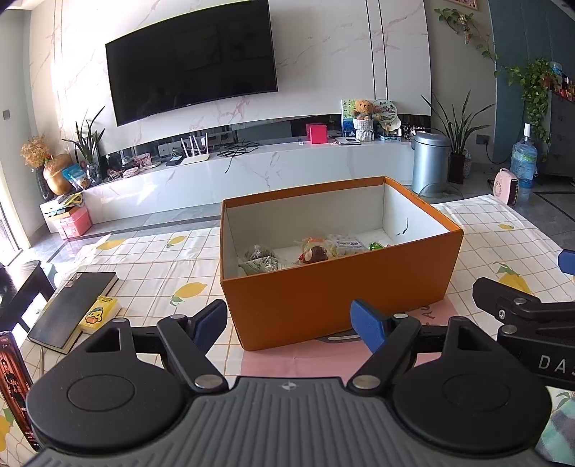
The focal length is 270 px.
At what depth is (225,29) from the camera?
1.29 meters

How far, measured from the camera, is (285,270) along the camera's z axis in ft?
0.83

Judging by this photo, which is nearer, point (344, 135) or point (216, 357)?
point (216, 357)

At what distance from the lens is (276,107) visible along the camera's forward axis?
1.70 m

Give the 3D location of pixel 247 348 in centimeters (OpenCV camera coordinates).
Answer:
(-5.1, 13.1, 30.4)

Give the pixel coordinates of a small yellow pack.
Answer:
(99,314)

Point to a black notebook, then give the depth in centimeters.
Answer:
[72,308], 35.9 centimeters

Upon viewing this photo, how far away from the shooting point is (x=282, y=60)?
4.981 ft

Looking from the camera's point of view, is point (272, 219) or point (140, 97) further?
point (140, 97)

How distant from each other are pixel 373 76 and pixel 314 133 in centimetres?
63.7

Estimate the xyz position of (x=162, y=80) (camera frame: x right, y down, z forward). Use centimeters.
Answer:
(-85.0, -107.7, 143.3)

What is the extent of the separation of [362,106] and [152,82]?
1460 mm

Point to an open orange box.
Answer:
[337,290]

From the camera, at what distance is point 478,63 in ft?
4.76

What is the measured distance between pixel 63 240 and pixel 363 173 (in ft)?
7.85

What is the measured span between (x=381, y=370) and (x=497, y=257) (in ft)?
1.63

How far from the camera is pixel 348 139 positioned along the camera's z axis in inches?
67.96

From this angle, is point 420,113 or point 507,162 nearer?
point 420,113

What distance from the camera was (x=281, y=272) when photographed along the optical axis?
25.2 centimetres

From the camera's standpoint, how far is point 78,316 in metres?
0.34

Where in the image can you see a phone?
(15, 387)
